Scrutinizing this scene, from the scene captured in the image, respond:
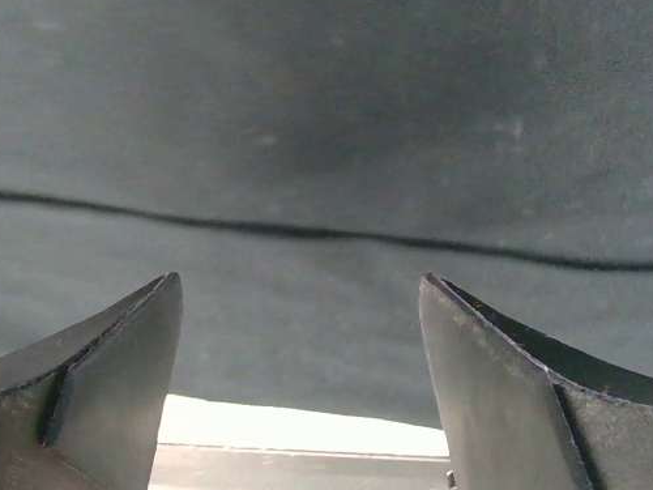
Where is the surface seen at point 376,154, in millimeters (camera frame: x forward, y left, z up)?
(147, -14, 26)

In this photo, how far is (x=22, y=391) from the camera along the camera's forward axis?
6.7cm

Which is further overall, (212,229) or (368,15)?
(212,229)

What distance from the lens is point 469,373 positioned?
107 mm

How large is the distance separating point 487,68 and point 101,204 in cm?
13.5

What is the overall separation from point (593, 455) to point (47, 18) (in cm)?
15.2

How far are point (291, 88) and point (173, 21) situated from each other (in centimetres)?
3.4

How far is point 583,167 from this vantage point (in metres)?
0.141

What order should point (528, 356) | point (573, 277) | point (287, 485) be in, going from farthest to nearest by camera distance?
point (287, 485), point (573, 277), point (528, 356)

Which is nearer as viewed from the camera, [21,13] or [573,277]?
[21,13]

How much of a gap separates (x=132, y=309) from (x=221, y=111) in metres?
0.062

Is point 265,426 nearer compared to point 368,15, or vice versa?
point 368,15

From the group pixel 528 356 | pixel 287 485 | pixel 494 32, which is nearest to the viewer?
pixel 528 356

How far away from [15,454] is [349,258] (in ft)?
0.424

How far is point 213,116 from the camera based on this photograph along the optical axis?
145 mm

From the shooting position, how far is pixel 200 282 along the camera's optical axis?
0.205 meters

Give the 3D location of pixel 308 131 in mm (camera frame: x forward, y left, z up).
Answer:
(145, 5, 32)

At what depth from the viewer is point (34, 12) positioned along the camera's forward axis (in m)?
0.129

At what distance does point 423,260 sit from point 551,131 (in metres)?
0.061

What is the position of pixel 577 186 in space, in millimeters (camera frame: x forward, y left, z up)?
(146, -70, 17)

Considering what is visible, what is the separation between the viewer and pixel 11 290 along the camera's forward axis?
23.1cm

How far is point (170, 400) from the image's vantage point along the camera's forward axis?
293 millimetres

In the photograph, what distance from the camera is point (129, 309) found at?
0.112 metres
